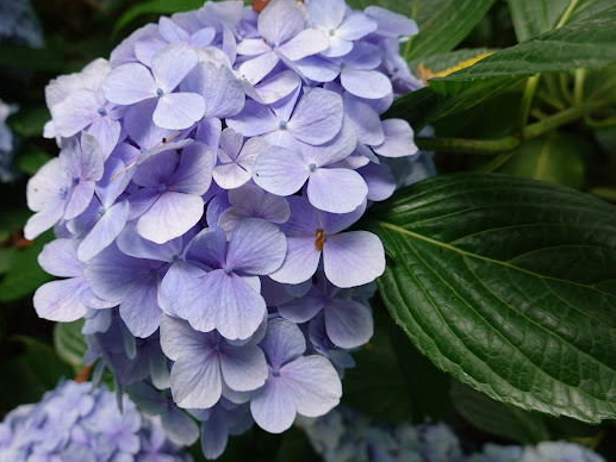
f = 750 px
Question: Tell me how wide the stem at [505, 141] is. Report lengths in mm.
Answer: The stem at [505, 141]: about 6 millimetres.

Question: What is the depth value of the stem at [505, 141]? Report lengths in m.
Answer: I'd estimate 0.288 metres.

